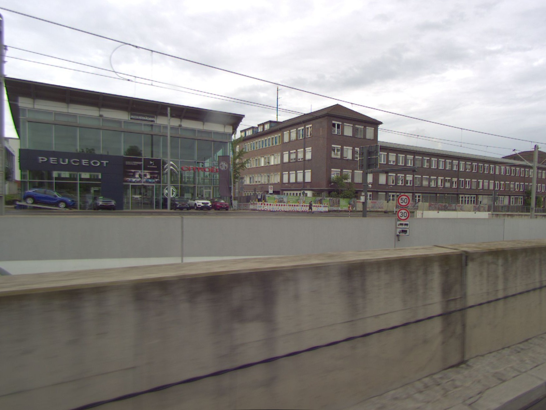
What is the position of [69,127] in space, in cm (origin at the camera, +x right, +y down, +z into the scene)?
(-2377, -862, 3941)

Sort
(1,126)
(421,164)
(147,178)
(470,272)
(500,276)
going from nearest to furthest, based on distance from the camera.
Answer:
(470,272) < (500,276) < (1,126) < (147,178) < (421,164)

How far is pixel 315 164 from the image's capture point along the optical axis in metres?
57.9

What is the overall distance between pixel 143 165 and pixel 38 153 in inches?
406

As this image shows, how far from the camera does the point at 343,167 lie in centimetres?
5792

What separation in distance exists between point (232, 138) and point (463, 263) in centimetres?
5246

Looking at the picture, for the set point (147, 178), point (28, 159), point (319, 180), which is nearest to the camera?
point (28, 159)

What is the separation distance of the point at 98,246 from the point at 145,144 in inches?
1516

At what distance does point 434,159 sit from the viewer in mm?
72999

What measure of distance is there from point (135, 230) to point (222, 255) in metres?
3.01

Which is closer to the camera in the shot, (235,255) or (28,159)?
(235,255)

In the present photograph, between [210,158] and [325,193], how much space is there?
760 inches

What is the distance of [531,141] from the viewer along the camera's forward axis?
32.3 m

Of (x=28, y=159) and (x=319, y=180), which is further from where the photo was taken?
(x=319, y=180)

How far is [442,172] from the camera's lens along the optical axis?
244ft

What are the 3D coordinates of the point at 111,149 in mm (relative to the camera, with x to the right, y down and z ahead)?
(-18265, -6030, 38308)

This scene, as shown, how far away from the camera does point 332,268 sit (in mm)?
14417

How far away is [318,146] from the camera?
57.1 meters

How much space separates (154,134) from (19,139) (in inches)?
571

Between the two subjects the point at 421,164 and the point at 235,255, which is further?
the point at 421,164

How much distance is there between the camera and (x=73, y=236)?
9545mm

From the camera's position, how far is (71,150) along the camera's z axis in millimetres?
36219

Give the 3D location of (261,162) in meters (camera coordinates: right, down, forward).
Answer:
(-2.40, -8.92, 74.30)
